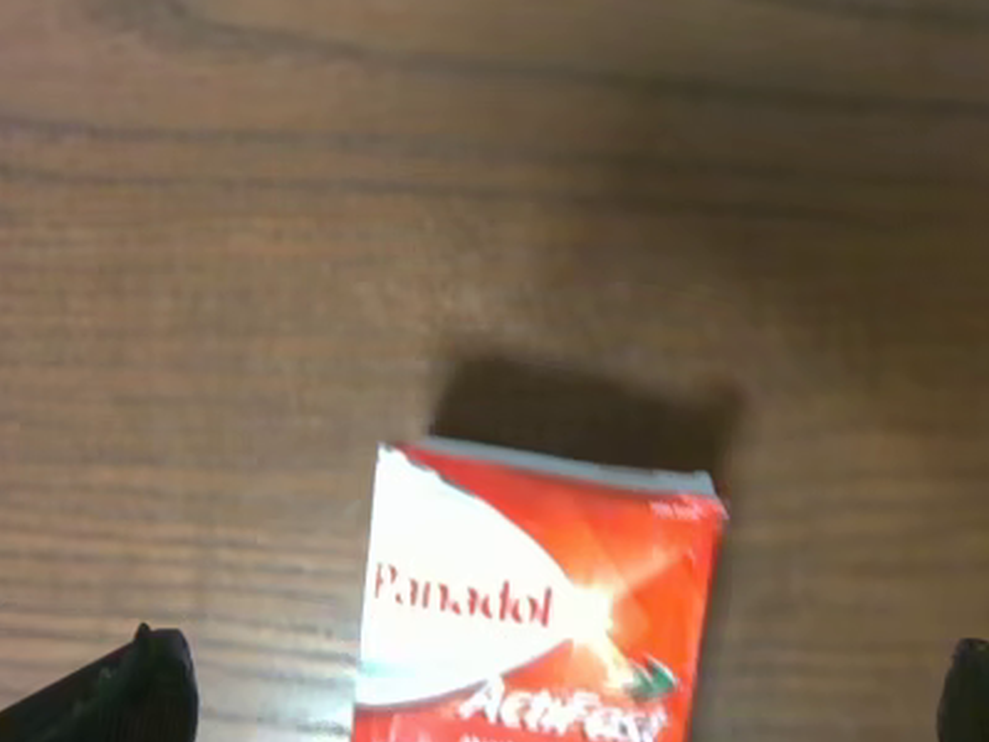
How big is the sideways gap from the hand to the red packet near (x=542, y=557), and which way (m)? Return JSON. Use signs: + is left. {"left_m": 0.005}
Is the gripper going to be short of the red packet even after moving 0.029 metres in the direction it points? Return JSON. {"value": true}
